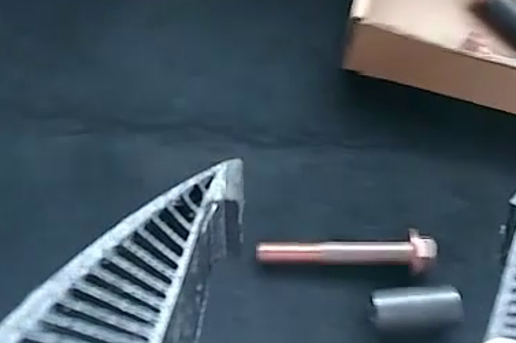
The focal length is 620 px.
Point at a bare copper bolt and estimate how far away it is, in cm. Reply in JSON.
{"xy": [340, 249], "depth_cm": 25.9}
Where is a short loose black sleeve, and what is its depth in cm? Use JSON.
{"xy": [418, 310], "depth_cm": 24.1}
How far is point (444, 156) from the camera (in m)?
0.297
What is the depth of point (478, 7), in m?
0.332
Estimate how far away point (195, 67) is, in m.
0.313
